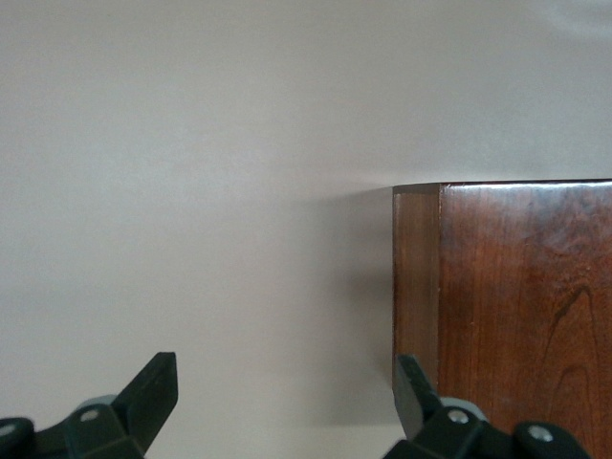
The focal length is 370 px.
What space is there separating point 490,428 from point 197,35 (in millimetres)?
627

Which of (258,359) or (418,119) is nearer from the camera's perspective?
(418,119)

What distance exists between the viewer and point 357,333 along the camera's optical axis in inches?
24.39

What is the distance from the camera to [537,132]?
0.588 m

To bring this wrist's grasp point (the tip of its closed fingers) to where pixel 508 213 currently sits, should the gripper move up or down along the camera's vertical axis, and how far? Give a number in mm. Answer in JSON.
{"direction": "up", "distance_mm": 83}

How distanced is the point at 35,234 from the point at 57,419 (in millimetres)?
317

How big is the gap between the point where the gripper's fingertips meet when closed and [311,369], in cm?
49.1

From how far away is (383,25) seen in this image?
0.568 meters

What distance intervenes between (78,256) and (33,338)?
0.162 meters

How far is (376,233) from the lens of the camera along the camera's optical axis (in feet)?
1.976

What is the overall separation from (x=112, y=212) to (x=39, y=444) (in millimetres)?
559

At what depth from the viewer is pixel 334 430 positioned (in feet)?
2.091

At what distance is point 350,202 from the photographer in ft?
1.957

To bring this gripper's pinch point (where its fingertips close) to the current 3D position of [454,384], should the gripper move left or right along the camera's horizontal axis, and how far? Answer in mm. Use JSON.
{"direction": "right", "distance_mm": 171}

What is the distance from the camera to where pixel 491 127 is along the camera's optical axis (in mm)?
586

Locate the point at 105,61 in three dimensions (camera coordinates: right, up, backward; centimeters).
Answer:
(-31.5, 26.7, -57.0)

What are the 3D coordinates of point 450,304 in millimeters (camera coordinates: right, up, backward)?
(152, -76, -396)

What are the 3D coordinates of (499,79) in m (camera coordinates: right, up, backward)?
(0.300, 0.242, -0.578)

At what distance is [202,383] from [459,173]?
55.1 centimetres

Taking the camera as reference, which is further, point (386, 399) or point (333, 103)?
point (386, 399)

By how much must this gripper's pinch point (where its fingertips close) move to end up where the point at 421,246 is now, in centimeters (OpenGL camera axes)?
(14.8, 4.7, -29.0)

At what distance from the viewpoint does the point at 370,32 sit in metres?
0.569

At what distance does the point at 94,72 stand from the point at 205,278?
1.200 feet

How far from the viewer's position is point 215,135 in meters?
0.583

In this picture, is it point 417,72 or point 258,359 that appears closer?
point 417,72
